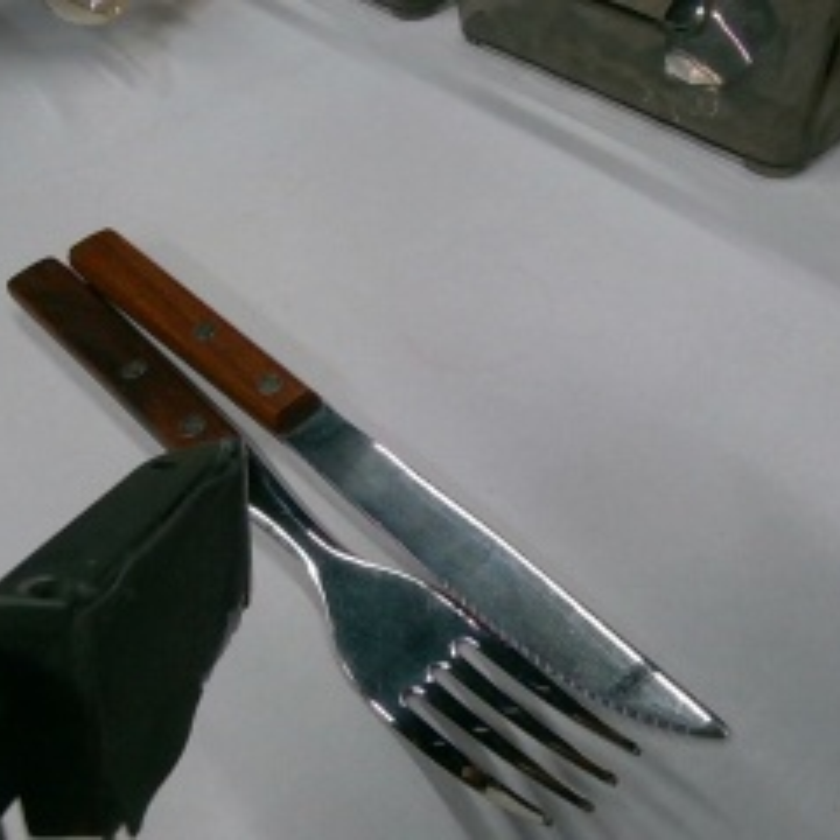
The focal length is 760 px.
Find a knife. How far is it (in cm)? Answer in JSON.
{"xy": [481, 568], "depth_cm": 14.9}
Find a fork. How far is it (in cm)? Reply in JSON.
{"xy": [414, 649], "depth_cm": 14.0}
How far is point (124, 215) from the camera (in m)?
0.241
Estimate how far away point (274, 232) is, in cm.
22.7
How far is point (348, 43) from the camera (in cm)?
30.0
